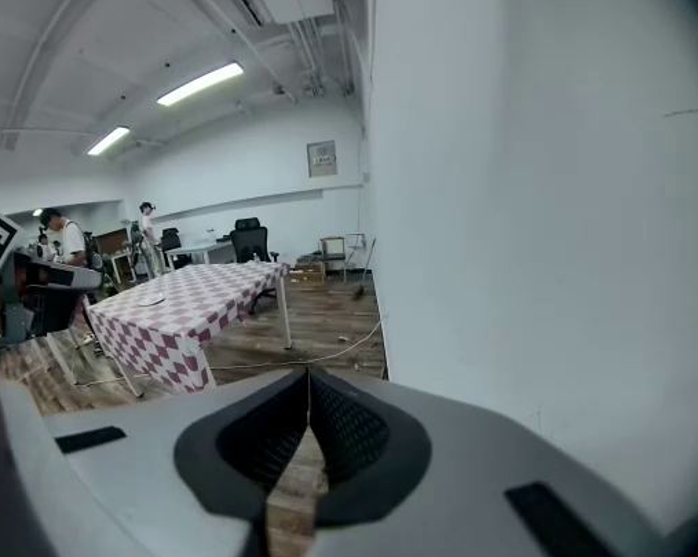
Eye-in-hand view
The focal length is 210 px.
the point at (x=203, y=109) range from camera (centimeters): 230
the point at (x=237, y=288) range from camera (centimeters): 101
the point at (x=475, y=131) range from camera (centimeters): 28
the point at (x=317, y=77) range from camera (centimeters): 218
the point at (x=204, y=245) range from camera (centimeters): 291
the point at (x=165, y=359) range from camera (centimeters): 64
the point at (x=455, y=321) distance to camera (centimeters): 44
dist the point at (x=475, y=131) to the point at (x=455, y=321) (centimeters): 37
